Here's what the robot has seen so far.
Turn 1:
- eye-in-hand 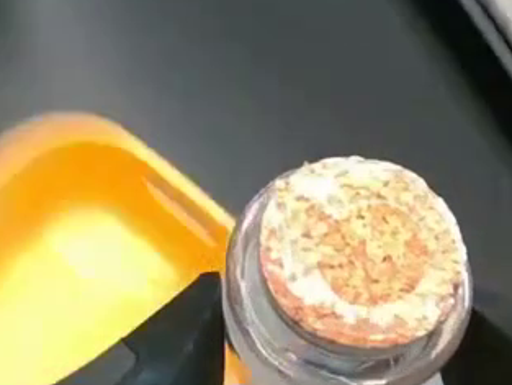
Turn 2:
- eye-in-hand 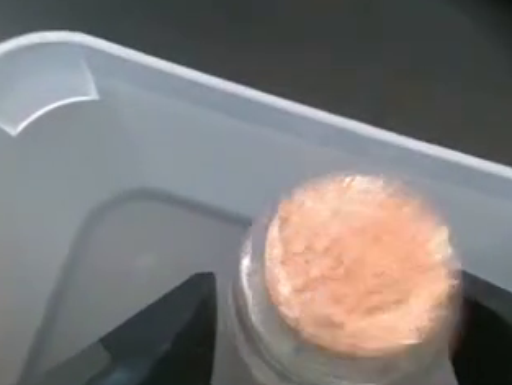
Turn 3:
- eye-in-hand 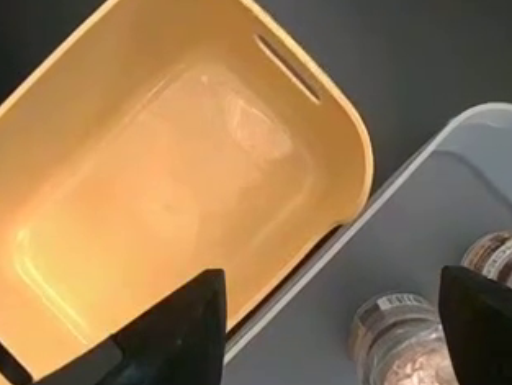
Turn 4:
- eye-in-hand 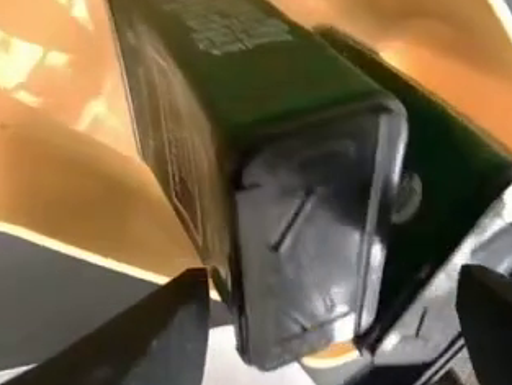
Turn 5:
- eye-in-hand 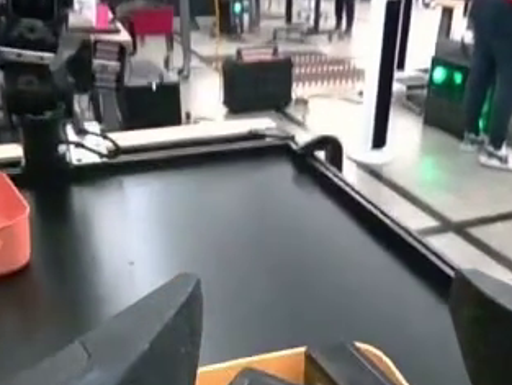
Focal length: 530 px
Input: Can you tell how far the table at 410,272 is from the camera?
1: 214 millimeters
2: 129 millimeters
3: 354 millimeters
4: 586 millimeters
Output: 4
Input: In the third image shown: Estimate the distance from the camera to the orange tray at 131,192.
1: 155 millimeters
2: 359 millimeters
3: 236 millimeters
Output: 3
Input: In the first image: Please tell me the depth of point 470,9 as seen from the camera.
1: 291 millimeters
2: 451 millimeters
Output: 1
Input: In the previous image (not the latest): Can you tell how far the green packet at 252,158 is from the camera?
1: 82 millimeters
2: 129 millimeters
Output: 1
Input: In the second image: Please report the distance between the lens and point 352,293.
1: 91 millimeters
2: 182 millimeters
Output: 1
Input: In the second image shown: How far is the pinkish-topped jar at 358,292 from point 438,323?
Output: 15 millimeters
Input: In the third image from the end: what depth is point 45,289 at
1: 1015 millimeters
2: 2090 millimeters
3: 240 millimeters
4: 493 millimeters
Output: 3
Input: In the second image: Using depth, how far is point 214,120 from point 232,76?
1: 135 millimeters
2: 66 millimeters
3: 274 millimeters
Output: 2
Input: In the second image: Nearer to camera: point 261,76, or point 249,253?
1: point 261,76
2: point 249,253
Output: 2
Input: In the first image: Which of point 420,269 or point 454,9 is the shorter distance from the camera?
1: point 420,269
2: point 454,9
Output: 1
